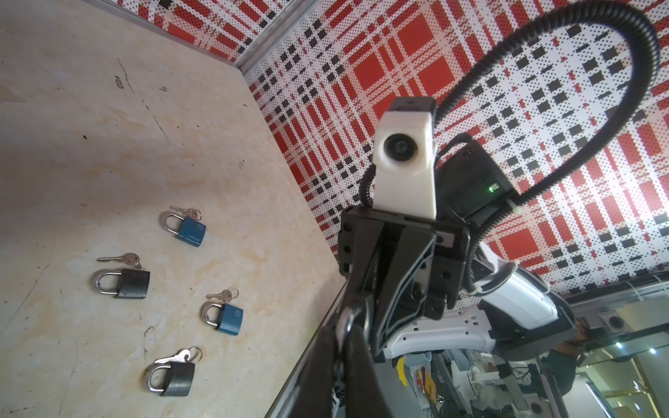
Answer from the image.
So how far away from us is the spot at <258, 230> in this picture?
[A] 354.3 cm
[B] 97.5 cm
[C] 51.2 cm
[D] 185.9 cm
C
So how far away from us is the spot at <144, 362> in this picture?
[A] 107.3 cm
[B] 27.5 cm
[C] 212.1 cm
[D] 54.3 cm
B
So how far away from us is the spot at <364, 278> in this picture?
[A] 14.5 cm
[B] 6.9 cm
[C] 3.2 cm
[D] 30.6 cm
A
So how far away from us is the spot at <587, 124> in this picture?
[A] 20.3 cm
[B] 88.2 cm
[C] 54.0 cm
[D] 33.1 cm
C
